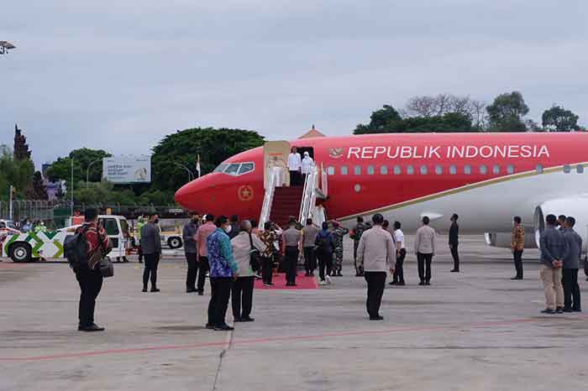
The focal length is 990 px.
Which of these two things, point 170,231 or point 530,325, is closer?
point 530,325

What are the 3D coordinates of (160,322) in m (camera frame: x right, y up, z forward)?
(-2.08, -1.99, 15.43)

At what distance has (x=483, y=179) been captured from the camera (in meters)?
33.8

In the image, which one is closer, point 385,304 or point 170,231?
point 385,304

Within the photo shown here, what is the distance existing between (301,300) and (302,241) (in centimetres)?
642

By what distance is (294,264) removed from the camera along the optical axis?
935 inches

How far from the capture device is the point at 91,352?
1202cm

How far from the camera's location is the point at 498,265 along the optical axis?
111ft

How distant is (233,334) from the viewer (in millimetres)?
14062

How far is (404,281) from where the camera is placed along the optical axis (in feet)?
84.3

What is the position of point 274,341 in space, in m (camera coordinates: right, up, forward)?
(-0.27, -1.96, 13.24)

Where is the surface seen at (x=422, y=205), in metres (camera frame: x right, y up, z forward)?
(4.38, -0.33, 33.69)

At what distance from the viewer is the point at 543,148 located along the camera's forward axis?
3444 cm

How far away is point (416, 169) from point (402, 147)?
3.35ft

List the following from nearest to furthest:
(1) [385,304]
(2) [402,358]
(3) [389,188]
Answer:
(2) [402,358], (1) [385,304], (3) [389,188]

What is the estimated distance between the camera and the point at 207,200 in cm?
3391

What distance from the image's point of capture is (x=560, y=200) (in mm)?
31297

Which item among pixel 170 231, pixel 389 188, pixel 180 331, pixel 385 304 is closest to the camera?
pixel 180 331

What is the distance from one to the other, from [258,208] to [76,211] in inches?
1568

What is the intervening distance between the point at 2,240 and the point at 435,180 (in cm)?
1655

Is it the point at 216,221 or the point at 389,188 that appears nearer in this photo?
the point at 216,221

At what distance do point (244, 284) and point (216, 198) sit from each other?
705 inches

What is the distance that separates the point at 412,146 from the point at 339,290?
12749 mm
